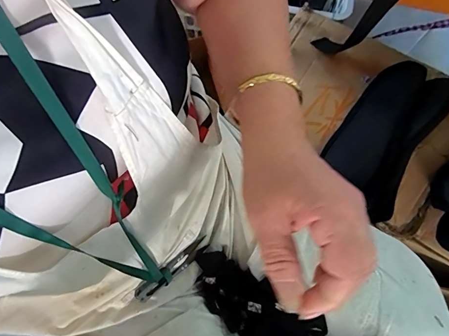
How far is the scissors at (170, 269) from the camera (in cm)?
41.2
